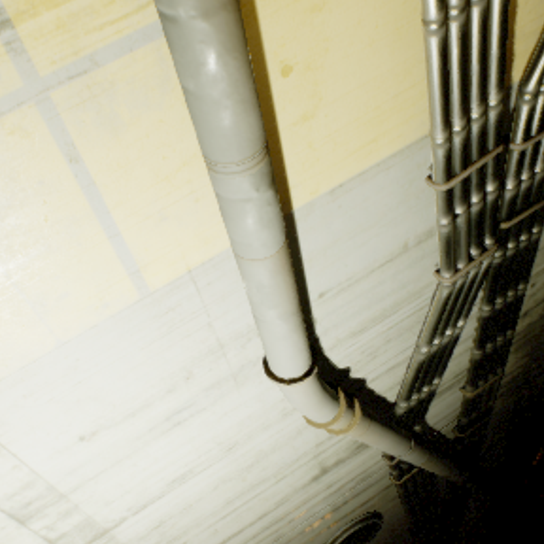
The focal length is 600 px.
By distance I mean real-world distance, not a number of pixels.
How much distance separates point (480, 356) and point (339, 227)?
8.13 ft

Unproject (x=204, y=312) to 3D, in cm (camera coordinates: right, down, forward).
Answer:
(-35, 23, 307)

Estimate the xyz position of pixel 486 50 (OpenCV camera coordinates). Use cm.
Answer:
(94, -95, 285)

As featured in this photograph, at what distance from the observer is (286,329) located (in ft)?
10.0

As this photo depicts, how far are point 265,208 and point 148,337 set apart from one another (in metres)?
0.94

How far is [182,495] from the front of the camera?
4053 millimetres

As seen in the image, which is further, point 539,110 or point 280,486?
point 280,486

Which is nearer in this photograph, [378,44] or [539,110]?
[378,44]

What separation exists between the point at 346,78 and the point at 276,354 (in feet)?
4.53

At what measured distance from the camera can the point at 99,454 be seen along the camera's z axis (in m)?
3.28

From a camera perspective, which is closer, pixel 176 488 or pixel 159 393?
pixel 159 393

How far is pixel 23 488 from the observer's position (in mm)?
3101

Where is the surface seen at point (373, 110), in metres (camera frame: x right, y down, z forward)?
(0.45, -0.71, 2.90)

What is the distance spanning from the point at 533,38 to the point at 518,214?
1125mm

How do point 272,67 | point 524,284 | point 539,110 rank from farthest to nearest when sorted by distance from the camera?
point 524,284 > point 539,110 > point 272,67

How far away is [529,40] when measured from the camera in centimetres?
321

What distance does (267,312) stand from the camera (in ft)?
9.65

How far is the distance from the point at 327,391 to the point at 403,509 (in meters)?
4.11

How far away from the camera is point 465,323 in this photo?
14.6ft

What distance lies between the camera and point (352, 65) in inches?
106

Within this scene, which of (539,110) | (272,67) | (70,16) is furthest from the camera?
(539,110)

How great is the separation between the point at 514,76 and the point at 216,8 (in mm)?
2004

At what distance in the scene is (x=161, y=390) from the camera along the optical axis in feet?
10.6
